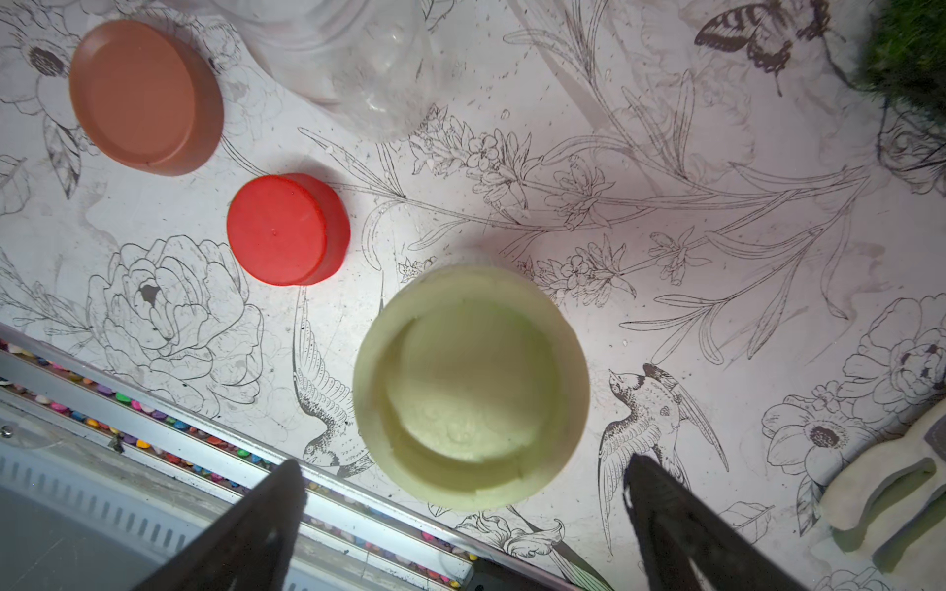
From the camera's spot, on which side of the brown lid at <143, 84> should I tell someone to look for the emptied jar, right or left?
right
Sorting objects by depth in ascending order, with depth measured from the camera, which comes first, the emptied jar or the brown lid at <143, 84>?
the emptied jar
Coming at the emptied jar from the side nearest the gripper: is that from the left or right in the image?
right
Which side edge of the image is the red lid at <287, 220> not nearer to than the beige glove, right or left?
right
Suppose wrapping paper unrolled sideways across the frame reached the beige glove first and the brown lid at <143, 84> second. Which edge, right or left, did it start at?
right
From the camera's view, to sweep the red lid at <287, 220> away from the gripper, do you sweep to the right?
no
